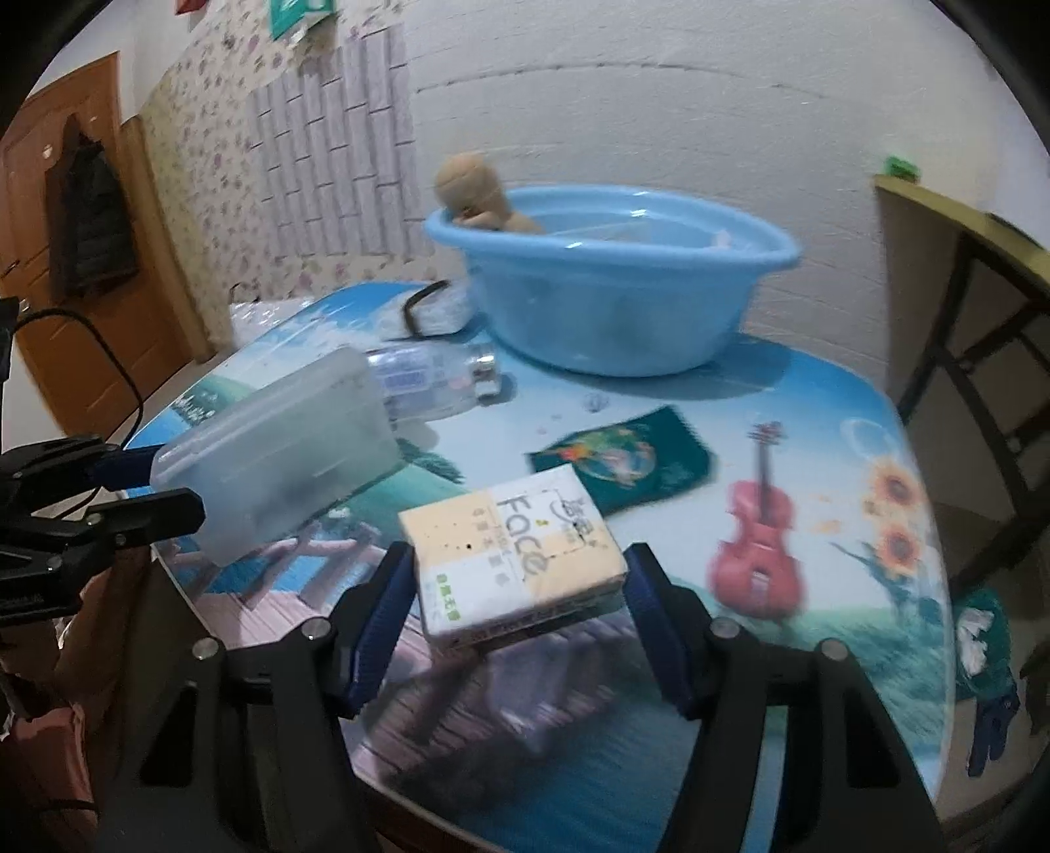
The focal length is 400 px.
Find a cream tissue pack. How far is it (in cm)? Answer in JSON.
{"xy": [512, 544], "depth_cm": 11.7}
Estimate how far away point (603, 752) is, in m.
0.098
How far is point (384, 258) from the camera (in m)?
0.915
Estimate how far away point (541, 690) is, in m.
0.116
